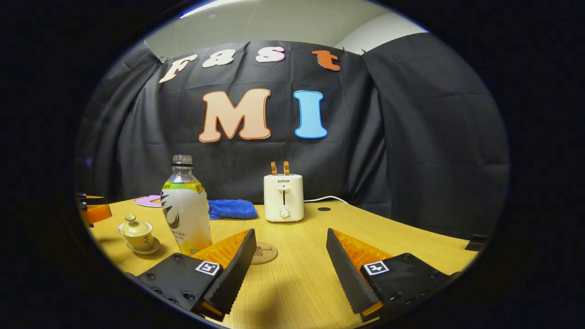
distance camera to pixel column 366, row 100 (inches)	29.4
distance camera to pixel column 192, row 240 (inches)	4.7
distance camera to pixel column 252, row 124 (inches)	26.6
distance camera to pixel column 323, row 203 (inches)	28.1
distance camera to pixel column 374, row 82 (inches)	29.3
distance camera to pixel column 229, row 105 (inches)	25.2
lens-to-pixel column 311, row 182 distance (inches)	28.6
real distance pixel column 192, row 240 to pixel column 252, row 124 (inches)	25.8
